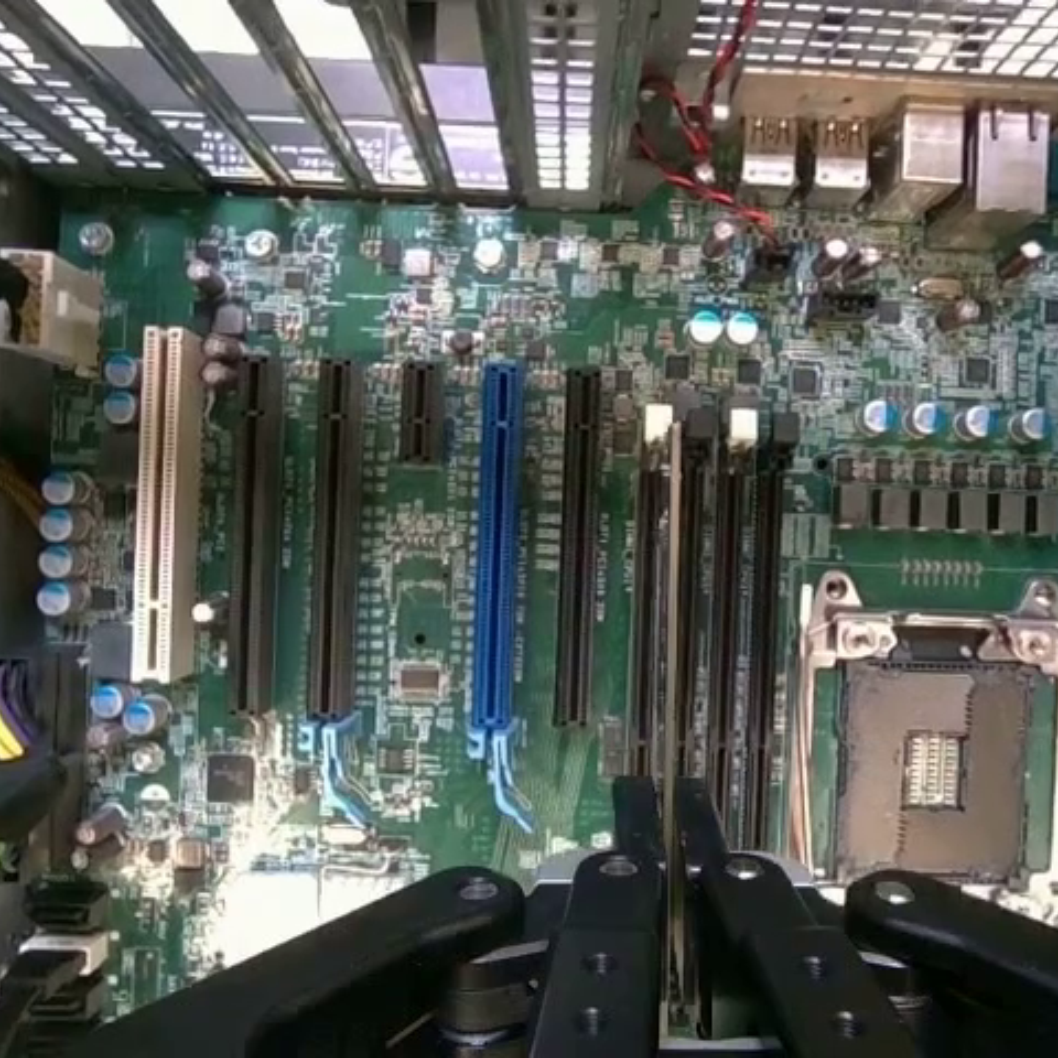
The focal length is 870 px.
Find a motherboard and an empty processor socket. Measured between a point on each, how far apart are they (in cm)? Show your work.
Motherboard: pixel (419, 596), depth ≈ 22.3 cm
Empty processor socket: pixel (933, 763), depth ≈ 22.6 cm
Offset in the image plane ≈ 14.1 cm
Depth offset = 22.6 − 22.3 = 0.3 cm
Straight-line distance = √(offset in the image plane² + depth offset²) = √(14.1² + 0.3²) = 14.1 cm
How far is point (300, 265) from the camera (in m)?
0.222
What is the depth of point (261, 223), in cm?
22.1
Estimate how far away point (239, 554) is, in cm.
21.2
